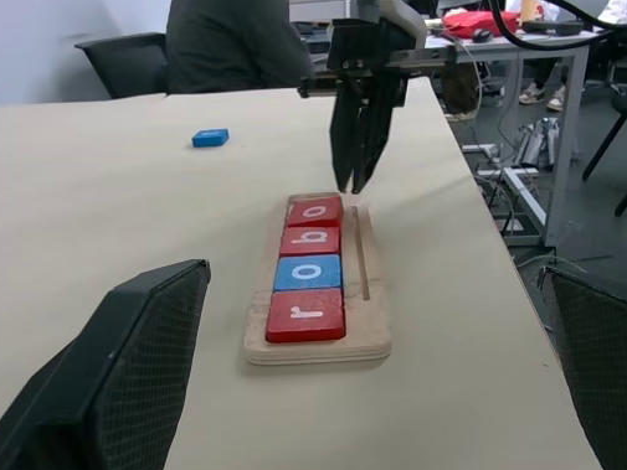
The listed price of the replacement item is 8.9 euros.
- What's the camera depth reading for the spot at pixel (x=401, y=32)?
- ~26.8 centimeters
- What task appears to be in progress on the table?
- A robot appears to be arranging lettered tiles in a row on a wooden holder.
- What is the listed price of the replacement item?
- 8.9 euros
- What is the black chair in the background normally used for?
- It is normally used for sitting.
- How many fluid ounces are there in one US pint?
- There are 16 US fluid ounces in one US pint.
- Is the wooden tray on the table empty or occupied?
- Occupied
